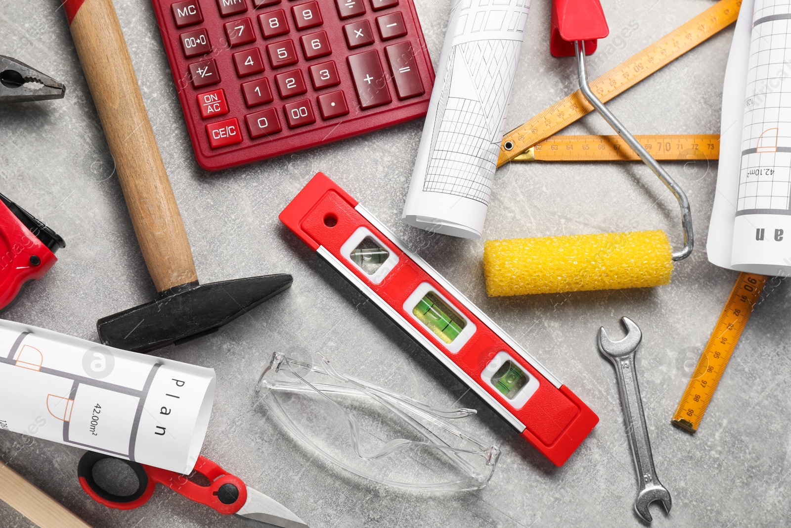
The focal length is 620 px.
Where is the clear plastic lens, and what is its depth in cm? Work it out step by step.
Location: (373, 428)
Endpoints: (262, 378), (490, 478)
Size in pixels = sqrt((490 - 262)^2 + (478 - 378)^2) = 249 px
Physical size ≈ 15.7 cm
Depth = focal length * physical size / size in pixels = 620 * 15.7 / 249 = 39.1 cm
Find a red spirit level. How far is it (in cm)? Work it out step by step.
Location: (439, 317)
Endpoints: (299, 194), (579, 443)
Size in pixels = sqrt((579 - 299)^2 + (443 - 194)^2) = 375 px
Physical size ≈ 23.1 cm
Depth = focal length * physical size / size in pixels = 620 * 23.1 / 375 = 38.2 cm
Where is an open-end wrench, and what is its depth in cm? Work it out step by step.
Location: (635, 415)
Endpoints: (621, 317), (651, 520)
Size in pixels = sqrt((651 - 621)^2 + (520 - 317)^2) = 205 px
Physical size ≈ 13.1 cm
Depth = focal length * physical size / size in pixels = 620 * 13.1 / 205 = 39.6 cm
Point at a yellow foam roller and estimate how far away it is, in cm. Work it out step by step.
Location: (577, 263)
Endpoints: (483, 269), (672, 257)
Size in pixels = sqrt((672 - 483)^2 + (269 - 257)^2) = 189 px
Physical size ≈ 11.5 cm
Depth = focal length * physical size / size in pixels = 620 * 11.5 / 189 = 37.7 cm
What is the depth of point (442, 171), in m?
0.357
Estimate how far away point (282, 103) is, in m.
0.379
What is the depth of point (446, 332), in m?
0.385
